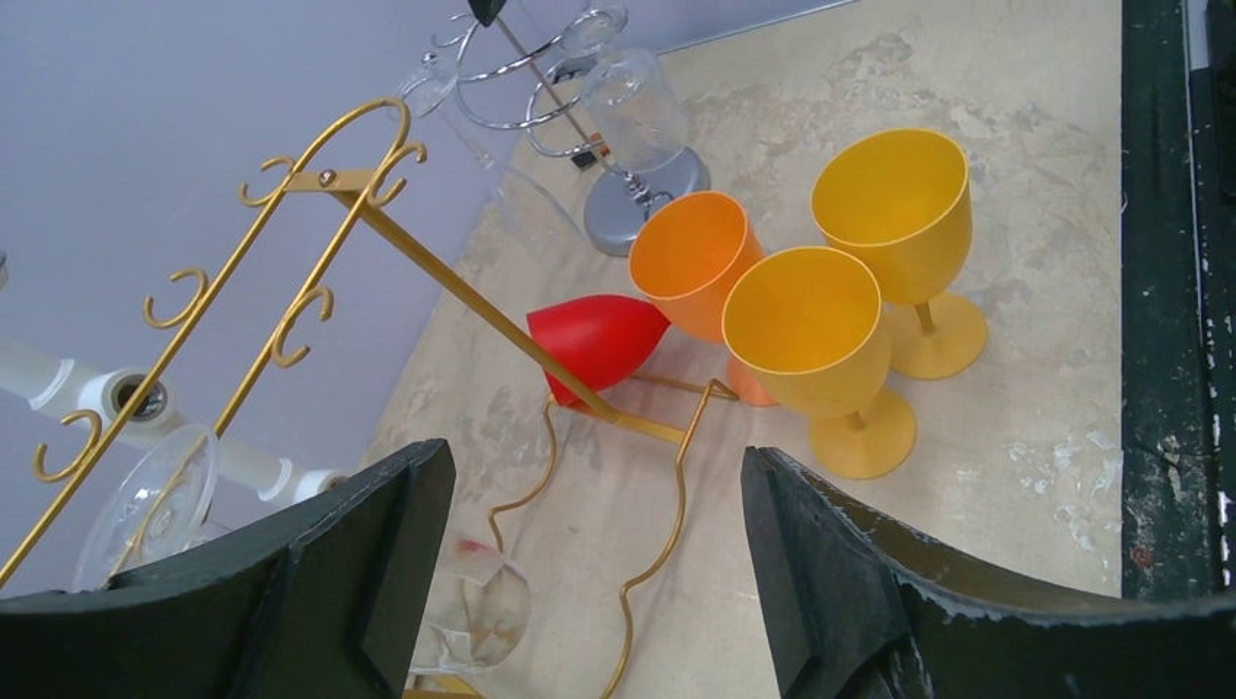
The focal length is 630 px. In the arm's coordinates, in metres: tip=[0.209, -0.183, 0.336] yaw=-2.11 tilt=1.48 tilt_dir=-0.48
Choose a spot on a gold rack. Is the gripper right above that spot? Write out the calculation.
Gold rack: at (353, 185)
Where the gripper would land: (885, 666)
Gap right in the picture ≈ -0.128 m
Gap up in the picture ≈ 0.163 m
Picture right, in the arm's axes = (cos(yaw), sin(yaw)) = (cos(-2.11), sin(-2.11)) = (-0.513, -0.858)
Picture up, in the arm's axes = (-sin(yaw), cos(yaw)) = (0.858, -0.513)
Move = gap right × picture right + gap up × picture up = -0.128 × (-0.513, -0.858) + 0.163 × (0.858, -0.513) = (0.206, 0.026) m
New position = tip + move = (0.209, -0.183) + (0.206, 0.026) = (0.415, -0.157) m
Length of the move = √(0.206² + 0.026²) = 0.208 m
Lined up (within 0.02 m)? 0.208 ≥ 0.02, so no
